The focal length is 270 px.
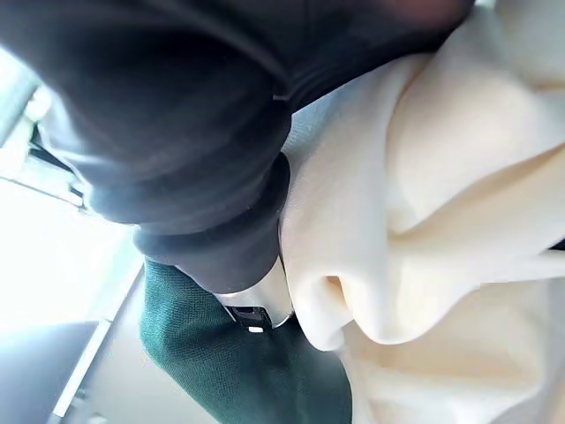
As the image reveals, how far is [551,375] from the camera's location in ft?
0.334

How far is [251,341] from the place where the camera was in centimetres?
9.5

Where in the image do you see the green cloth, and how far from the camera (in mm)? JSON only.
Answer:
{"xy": [229, 370], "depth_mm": 91}

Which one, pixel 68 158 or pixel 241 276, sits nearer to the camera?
pixel 68 158

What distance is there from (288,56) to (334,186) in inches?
1.23

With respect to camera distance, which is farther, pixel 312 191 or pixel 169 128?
pixel 312 191

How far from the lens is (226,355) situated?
0.090 m

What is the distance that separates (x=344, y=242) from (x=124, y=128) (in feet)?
0.168

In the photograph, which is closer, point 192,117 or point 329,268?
point 192,117

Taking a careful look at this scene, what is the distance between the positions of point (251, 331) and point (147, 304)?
37 millimetres

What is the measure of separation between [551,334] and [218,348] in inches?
5.19

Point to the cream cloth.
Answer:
(440, 221)

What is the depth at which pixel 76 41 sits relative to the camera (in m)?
0.034

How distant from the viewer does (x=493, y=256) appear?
0.070 metres

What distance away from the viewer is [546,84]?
2.08 inches

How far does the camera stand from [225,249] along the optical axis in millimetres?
64

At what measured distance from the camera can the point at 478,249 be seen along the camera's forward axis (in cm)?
6.9

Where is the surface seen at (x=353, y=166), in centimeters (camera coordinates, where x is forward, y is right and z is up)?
(6.3, 1.9, 1.3)

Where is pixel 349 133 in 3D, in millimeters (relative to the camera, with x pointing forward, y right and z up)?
(63, 17, 21)
